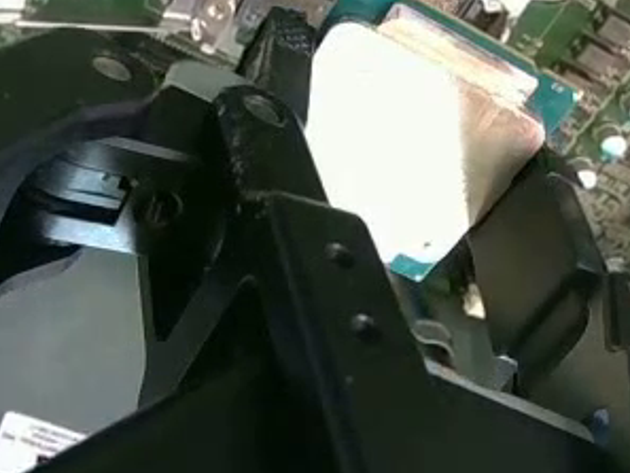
How much farther off is the spot at pixel (317, 94) than the spot at pixel (119, 234)?
about 3.1 cm
Which would the camera see as farther away: the spot at pixel (177, 187) or the spot at pixel (438, 291)?
the spot at pixel (438, 291)
In terms of depth, which comes first from the camera: the spot at pixel (425, 194) or the spot at pixel (584, 28)?
the spot at pixel (425, 194)
What's the distance to the spot at pixel (429, 100) from the camera position?
about 13.7 cm
Can you measure the spot at pixel (584, 28) to the spot at pixel (317, 94)?
about 13.5 cm
